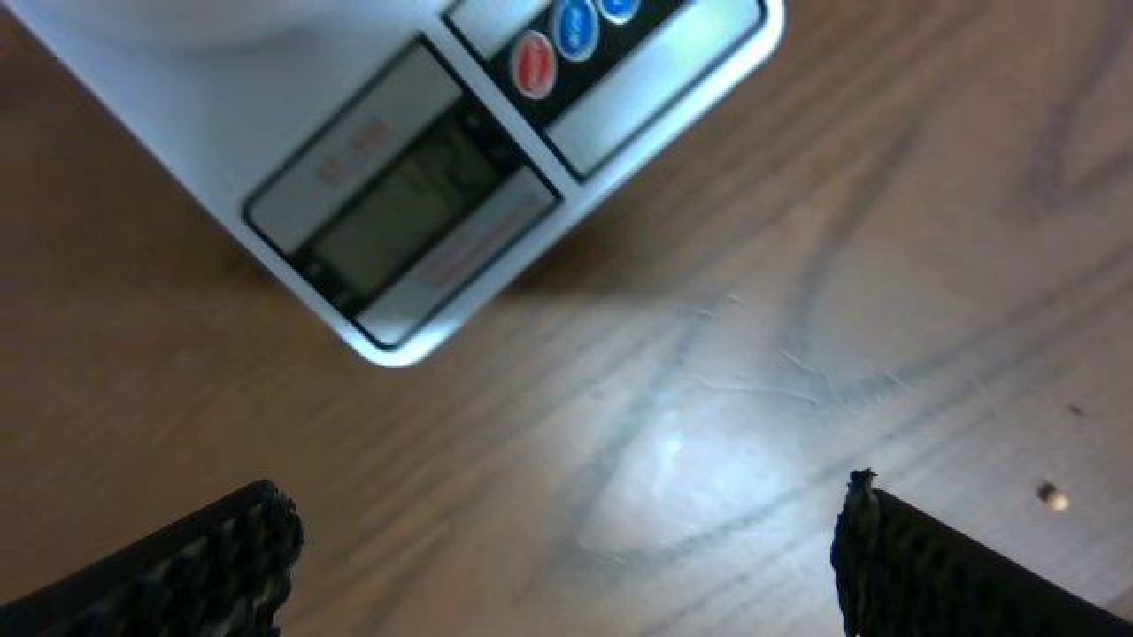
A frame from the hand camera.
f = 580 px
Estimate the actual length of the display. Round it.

0.05 m.

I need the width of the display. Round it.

0.02 m.

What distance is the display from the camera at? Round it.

0.15 m.

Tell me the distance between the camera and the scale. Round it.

0.15 m.

